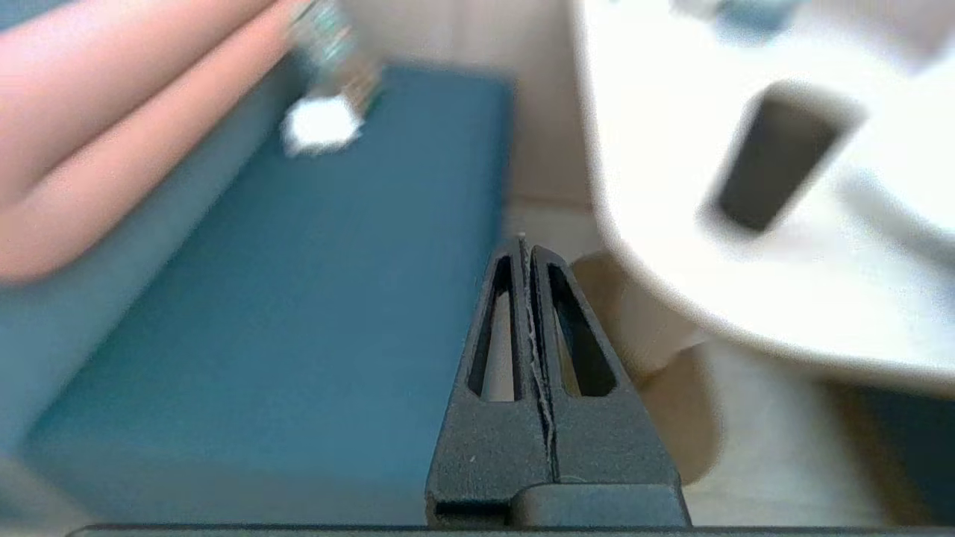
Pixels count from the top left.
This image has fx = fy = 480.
length of the cup (mm) = 116
the cup width (mm) = 62
the cup z distance from camera (mm) = 412
